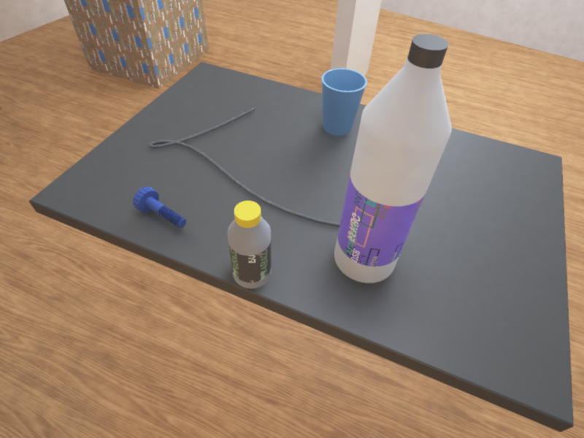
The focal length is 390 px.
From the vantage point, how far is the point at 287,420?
3.861 ft

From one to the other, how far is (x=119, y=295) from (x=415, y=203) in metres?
1.30

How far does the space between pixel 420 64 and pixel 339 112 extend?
1.242 ft

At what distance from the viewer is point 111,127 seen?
82.09 inches

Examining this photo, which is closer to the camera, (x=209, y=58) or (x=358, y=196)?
(x=358, y=196)

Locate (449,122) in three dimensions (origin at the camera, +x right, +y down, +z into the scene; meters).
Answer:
(0.150, -0.092, 0.370)

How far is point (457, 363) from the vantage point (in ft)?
1.52

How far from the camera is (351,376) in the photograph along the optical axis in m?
1.27

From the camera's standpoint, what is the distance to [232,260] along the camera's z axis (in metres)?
0.49

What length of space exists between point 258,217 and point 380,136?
0.16 meters

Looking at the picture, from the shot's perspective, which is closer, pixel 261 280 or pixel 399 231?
pixel 399 231

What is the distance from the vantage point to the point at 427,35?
334 millimetres

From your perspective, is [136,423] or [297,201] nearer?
[297,201]

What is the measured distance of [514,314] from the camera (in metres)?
0.51

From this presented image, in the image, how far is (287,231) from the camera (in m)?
0.59

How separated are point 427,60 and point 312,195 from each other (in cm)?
33.9

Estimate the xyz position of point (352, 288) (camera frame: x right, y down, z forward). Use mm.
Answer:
(82, 94, 525)
